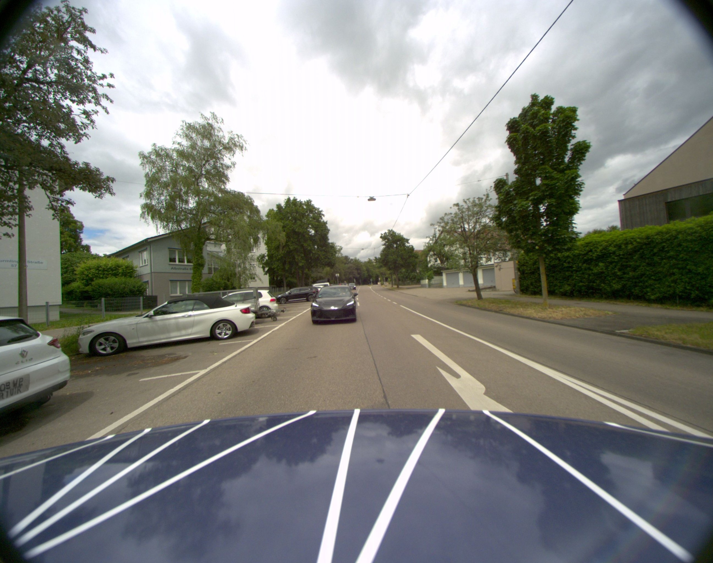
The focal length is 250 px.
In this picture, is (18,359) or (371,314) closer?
(18,359)

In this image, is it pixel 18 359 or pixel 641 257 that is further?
pixel 641 257

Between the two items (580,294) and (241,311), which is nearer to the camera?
(241,311)

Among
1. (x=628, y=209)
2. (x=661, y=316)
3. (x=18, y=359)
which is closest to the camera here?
(x=18, y=359)

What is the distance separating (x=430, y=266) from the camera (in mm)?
45466

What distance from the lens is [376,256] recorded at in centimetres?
4531

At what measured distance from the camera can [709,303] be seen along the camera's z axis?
8107mm

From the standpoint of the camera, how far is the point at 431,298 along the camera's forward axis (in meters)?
22.0

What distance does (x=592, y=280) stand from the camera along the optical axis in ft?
38.7

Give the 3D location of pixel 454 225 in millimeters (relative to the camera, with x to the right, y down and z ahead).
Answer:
(5231, -3188, 13505)

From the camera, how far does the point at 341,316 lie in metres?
9.36

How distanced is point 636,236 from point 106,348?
18.5m

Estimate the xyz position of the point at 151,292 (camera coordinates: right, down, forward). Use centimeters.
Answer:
(-2053, 86, 2493)

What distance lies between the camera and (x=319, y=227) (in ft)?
122

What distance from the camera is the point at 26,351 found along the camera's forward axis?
10.3ft

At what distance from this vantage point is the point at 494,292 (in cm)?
2392

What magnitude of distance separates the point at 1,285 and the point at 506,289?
3740 cm

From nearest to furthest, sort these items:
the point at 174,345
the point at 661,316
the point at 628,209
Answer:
the point at 174,345
the point at 661,316
the point at 628,209

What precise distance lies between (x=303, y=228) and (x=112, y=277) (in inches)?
817

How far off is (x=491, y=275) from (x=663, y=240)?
71.1 feet

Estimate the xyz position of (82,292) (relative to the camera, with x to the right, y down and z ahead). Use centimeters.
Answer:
(-2873, 82, 2614)

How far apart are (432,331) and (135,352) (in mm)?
8917

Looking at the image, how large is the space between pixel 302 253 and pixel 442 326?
30067 millimetres
